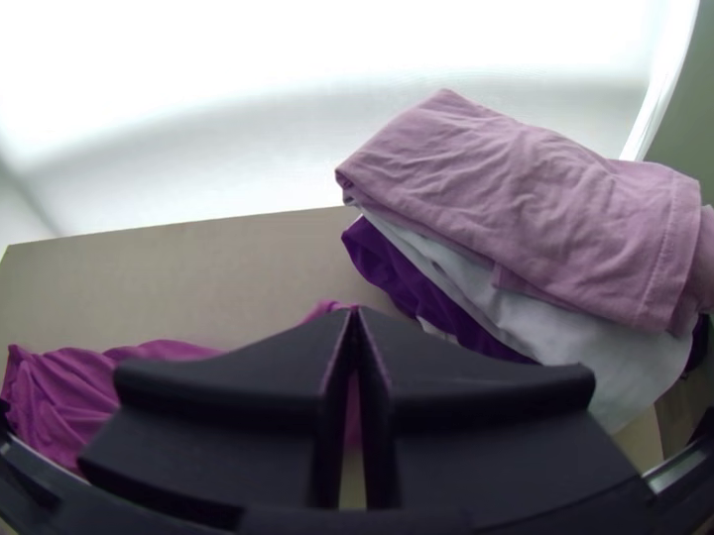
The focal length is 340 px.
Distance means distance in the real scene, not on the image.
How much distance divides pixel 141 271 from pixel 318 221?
28.2cm

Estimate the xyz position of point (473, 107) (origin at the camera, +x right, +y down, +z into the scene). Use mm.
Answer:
(109, -146, 278)

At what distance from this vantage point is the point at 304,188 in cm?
51.2

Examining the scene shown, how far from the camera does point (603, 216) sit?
174 mm

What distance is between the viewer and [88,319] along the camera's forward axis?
0.395 metres

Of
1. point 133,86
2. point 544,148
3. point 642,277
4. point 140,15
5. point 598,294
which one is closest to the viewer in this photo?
point 642,277

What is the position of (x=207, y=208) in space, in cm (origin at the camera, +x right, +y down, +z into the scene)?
(-27.3, -10.2, 57.4)

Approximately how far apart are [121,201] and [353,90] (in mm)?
490

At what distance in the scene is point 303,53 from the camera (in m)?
0.373

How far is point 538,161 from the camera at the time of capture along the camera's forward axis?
0.211 meters

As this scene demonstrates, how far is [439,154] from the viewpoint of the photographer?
25.3cm

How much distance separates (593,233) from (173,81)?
0.514 meters

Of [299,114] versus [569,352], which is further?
[299,114]

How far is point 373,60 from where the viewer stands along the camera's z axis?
0.391 meters

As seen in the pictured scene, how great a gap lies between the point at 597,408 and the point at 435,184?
200 millimetres

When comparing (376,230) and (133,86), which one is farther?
(133,86)

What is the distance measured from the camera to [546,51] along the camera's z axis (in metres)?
0.370

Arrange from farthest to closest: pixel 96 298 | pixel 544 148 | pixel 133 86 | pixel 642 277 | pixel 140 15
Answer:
pixel 96 298
pixel 133 86
pixel 140 15
pixel 544 148
pixel 642 277

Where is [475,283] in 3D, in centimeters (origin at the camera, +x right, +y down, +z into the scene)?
(8.3, 1.3, 23.1)

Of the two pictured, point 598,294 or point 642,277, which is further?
point 598,294

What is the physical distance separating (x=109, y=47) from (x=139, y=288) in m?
0.354

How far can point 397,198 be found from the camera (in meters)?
0.254

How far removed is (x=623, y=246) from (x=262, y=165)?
0.504 metres
